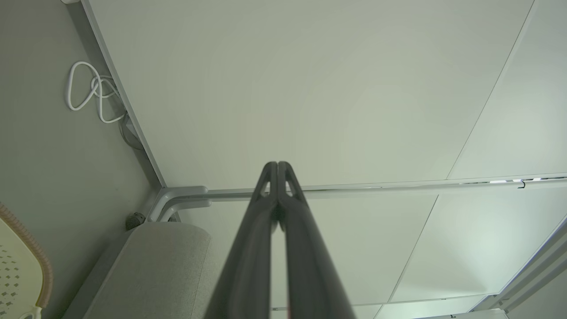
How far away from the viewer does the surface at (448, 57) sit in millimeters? 627 mm
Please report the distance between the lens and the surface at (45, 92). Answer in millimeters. 483 mm
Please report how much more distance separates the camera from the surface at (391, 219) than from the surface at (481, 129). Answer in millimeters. 247 mm
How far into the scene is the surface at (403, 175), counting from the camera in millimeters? 881 mm
